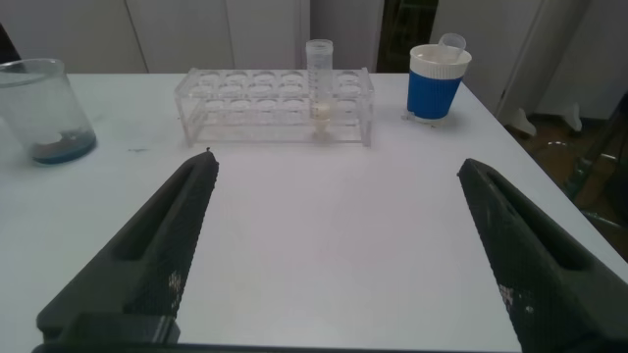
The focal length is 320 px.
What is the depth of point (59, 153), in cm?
37.6
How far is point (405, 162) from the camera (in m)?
0.38
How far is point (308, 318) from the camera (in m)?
0.24
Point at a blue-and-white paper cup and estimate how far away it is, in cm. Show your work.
Pixel: (435, 76)
Edge pixels: (409, 78), (456, 89)
Size in pixels = sqrt((456 - 409)^2 + (89 - 78)^2) = 48 px
Actual size: about 6.3 cm
Depth = focal length * actual size / size in pixels = 320 * 6.3 / 48 = 42.0 cm
